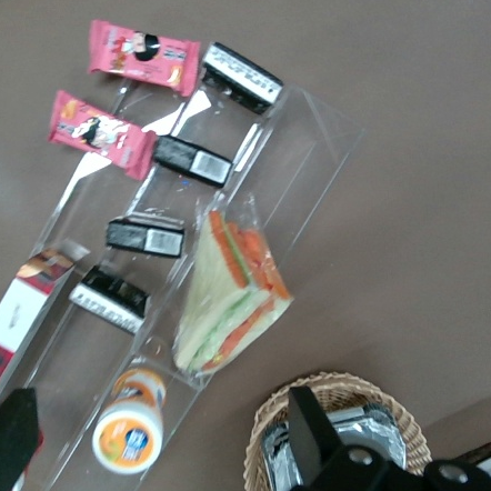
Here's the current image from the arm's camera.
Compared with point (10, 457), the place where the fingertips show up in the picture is higher.
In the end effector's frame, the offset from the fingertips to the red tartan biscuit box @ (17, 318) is 178 millimetres left, 63 millimetres down and 290 millimetres forward.
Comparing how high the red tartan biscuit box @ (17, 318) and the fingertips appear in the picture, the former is higher.
